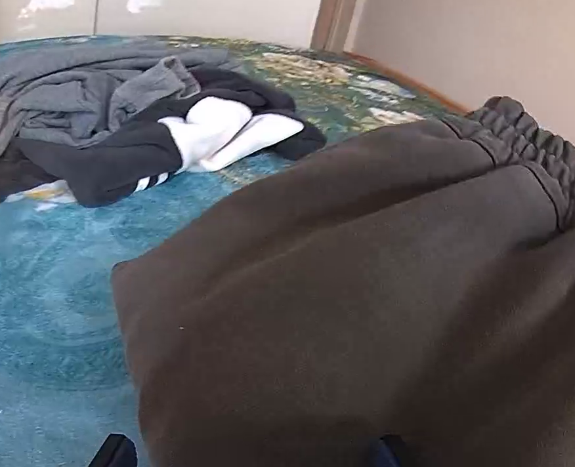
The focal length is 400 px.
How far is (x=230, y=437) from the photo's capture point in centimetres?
10.7

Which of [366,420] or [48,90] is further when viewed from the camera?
[48,90]

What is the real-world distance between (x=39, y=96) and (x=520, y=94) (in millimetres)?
2429

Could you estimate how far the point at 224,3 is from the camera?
62.98 inches

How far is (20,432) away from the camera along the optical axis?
0.489ft

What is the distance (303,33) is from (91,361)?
1969 mm

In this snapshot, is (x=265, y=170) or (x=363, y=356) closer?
(x=363, y=356)

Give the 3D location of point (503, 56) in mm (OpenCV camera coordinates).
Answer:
(1304, -1155, 2057)

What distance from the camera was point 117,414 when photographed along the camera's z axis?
173 mm

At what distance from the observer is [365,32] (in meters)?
3.109

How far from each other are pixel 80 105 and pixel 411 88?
3.803 ft

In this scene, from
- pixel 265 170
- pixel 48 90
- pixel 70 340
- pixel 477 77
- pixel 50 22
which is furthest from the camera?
pixel 477 77

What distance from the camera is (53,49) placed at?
1.111 feet

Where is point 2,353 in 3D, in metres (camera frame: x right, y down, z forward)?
(-0.165, 0.062, 0.185)

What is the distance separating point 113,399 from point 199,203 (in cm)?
20.7

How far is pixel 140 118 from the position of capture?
1.121ft

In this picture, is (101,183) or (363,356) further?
(101,183)

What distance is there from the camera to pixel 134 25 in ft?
4.877

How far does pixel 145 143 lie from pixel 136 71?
10.7cm

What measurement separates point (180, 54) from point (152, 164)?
0.155 metres

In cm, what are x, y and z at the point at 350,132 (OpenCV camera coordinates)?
(10.0, -16.3, 62.5)

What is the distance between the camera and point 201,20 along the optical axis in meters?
1.602

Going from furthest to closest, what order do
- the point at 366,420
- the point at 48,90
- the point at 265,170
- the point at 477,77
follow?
the point at 477,77, the point at 265,170, the point at 48,90, the point at 366,420
